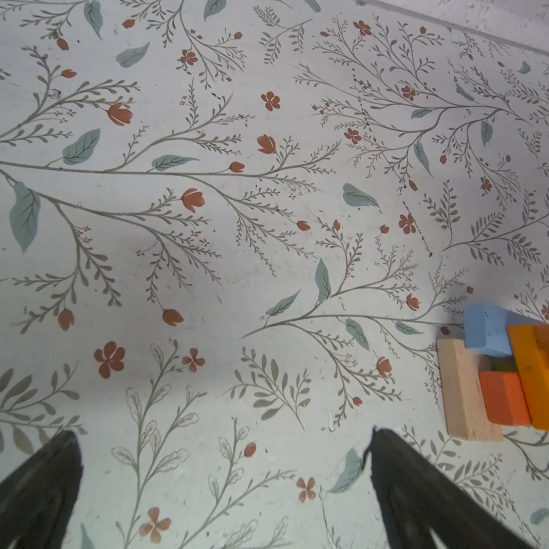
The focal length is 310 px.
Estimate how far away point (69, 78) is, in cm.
21.0
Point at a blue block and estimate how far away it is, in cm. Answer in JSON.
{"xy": [488, 319], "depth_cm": 20.3}
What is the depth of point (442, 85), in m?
0.310
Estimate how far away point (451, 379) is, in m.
0.208
